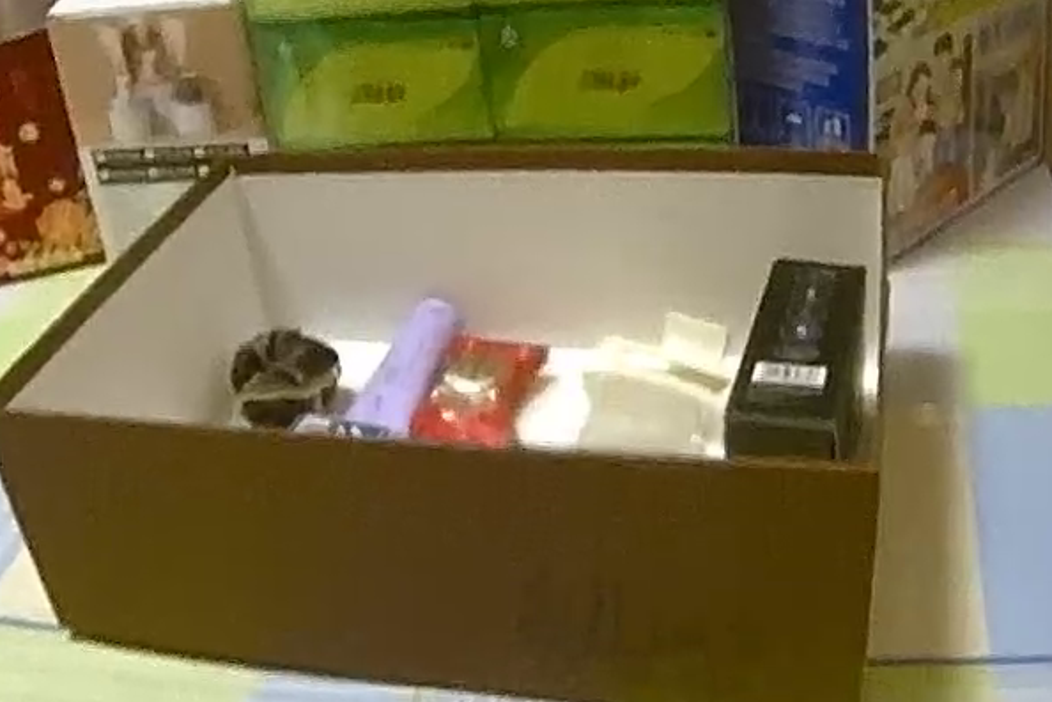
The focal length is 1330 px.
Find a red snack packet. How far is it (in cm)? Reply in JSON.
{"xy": [477, 390], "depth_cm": 62.5}
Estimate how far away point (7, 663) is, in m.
0.55
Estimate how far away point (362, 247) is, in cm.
68.6
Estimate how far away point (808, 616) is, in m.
0.43
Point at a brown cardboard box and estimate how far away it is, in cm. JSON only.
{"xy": [441, 569], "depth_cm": 46.5}
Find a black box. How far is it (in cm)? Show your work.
Position in the image: (801, 334)
Endpoints: (741, 361), (865, 361)
Apparent size = 865 - 741 = 124 px
True size ≈ 5.0 cm
Depth = focal length × true size / apparent size = 1330 × 5.0 / 124 = 53.6 cm
